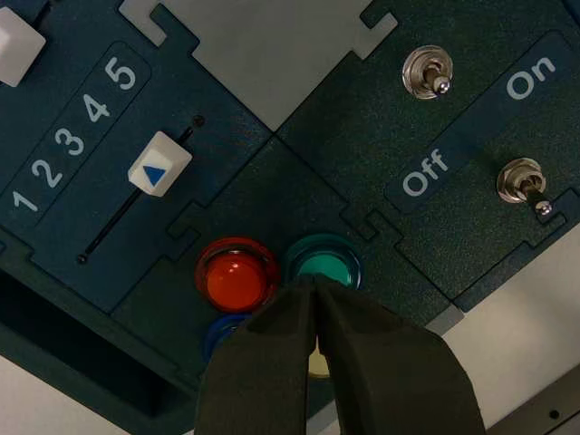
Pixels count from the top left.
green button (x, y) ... (323, 259)
